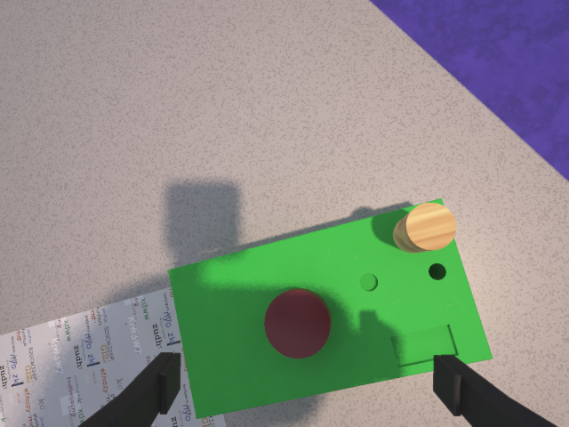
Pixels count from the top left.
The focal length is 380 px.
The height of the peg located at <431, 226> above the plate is 5.2 centimetres.
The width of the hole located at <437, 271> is 0.9 centimetres.
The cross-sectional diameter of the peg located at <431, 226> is 2.1 centimetres.
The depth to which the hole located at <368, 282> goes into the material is 0.4 centimetres.
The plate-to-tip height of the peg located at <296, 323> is 1.4 centimetres.
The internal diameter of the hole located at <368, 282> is 1.0 centimetres.
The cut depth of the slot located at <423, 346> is 0.4 centimetres.
